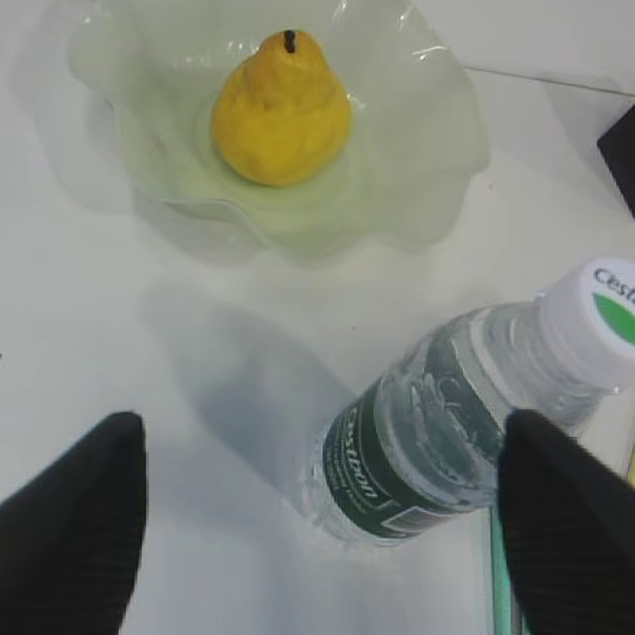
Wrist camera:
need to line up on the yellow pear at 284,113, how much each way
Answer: Left: 1.7 cm and up: 2.2 cm.
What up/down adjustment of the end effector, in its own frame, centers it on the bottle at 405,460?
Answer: Down: 7.1 cm.
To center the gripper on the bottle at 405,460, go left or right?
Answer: Right.
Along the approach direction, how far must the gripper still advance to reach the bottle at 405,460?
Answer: 10.0 cm.
